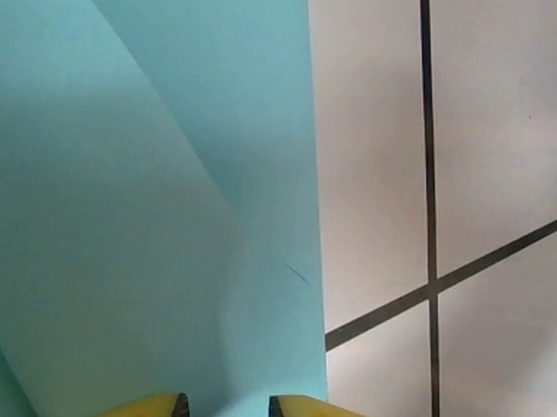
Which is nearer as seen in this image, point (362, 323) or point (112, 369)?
point (112, 369)

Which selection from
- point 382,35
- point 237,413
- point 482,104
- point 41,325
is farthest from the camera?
point 482,104

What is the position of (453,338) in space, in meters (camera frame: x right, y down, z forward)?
(0.046, 0.034, 0.158)

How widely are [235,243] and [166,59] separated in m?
0.032

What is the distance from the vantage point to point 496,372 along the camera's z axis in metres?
0.178

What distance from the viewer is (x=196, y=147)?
9.2cm

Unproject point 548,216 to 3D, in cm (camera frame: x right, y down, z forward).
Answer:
(8.6, 0.3, 19.4)

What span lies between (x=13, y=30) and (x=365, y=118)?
0.074 m

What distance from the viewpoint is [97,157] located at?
7.9cm

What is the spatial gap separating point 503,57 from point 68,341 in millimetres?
137

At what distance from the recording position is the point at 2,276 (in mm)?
71

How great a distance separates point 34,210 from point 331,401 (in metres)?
0.077

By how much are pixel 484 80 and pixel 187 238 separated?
0.102 metres

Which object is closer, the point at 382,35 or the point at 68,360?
the point at 68,360

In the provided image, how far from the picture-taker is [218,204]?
9.5cm

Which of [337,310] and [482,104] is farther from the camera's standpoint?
[482,104]

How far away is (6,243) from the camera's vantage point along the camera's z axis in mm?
71

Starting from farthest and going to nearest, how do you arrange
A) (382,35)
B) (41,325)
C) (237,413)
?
(382,35) > (237,413) > (41,325)

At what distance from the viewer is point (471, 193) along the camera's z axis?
15.7cm

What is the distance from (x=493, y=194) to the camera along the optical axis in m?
0.166

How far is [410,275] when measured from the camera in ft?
0.461

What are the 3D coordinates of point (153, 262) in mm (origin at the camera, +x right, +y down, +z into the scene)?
(-19, 8, 87)

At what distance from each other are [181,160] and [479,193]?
9.9 cm
